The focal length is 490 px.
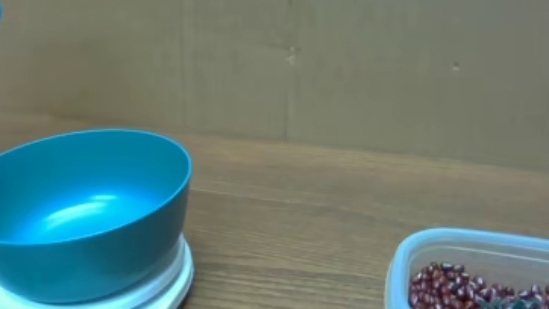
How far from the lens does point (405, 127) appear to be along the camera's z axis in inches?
24.23

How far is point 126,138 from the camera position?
1.348ft

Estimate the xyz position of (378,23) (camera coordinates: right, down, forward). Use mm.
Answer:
(119, -152, 579)

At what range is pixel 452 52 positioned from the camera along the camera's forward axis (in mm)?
569

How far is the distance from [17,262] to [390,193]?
14.86 inches

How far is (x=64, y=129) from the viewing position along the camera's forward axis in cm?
70.0

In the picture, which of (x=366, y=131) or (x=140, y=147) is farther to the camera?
(x=366, y=131)

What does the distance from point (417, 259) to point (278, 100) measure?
14.27 inches

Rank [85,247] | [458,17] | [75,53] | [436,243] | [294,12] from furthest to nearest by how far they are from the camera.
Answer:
1. [75,53]
2. [294,12]
3. [458,17]
4. [436,243]
5. [85,247]

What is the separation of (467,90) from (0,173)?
49.1 centimetres

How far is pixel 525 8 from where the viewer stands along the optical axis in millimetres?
535

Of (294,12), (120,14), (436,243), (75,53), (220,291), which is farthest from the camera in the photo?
(75,53)

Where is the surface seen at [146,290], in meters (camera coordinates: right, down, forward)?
(-0.088, 0.093, 0.331)

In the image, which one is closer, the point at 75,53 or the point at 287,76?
the point at 287,76

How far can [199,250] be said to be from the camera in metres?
0.44

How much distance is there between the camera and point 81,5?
675 mm

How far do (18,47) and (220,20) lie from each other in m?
0.34

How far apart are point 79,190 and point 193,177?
6.61 inches

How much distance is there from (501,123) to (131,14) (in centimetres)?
48.7

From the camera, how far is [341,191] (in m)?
0.54

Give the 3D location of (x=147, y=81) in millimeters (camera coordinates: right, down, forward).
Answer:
(-181, -105, 690)

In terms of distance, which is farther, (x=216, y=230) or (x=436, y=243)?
(x=216, y=230)

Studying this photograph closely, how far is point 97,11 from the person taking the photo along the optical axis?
67.1 cm
